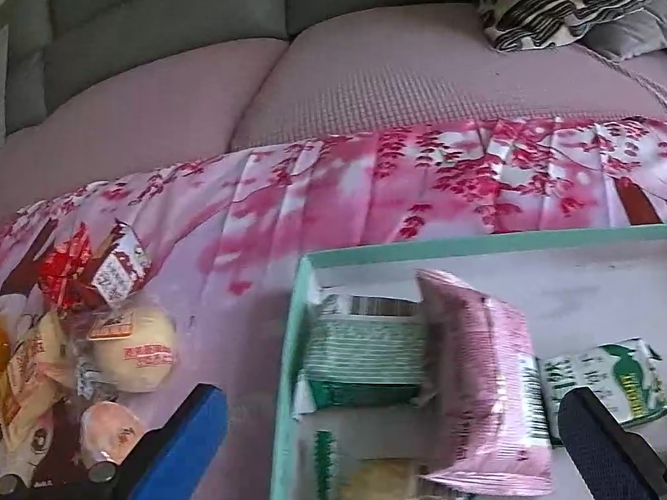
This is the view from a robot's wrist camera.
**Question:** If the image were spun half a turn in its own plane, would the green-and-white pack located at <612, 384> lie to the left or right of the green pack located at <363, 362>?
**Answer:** left

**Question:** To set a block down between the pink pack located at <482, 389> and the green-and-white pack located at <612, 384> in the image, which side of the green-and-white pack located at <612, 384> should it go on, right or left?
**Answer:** left

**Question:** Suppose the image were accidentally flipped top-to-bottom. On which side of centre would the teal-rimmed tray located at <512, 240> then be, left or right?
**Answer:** right

